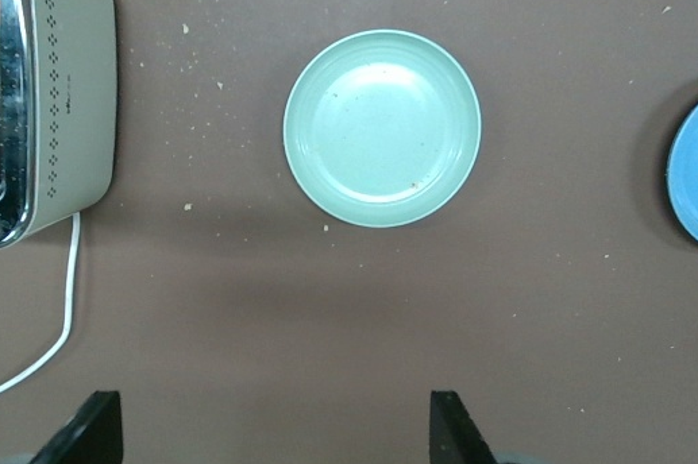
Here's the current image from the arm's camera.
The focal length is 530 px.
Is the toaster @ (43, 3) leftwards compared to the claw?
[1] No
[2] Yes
2
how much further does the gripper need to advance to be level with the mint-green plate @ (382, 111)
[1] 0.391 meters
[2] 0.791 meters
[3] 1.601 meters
1
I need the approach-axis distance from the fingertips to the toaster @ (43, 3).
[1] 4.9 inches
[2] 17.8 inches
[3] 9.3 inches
3
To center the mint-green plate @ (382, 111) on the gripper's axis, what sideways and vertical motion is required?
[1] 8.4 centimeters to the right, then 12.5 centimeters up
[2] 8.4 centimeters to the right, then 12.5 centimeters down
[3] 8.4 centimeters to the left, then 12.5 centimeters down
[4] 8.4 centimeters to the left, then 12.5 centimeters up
1
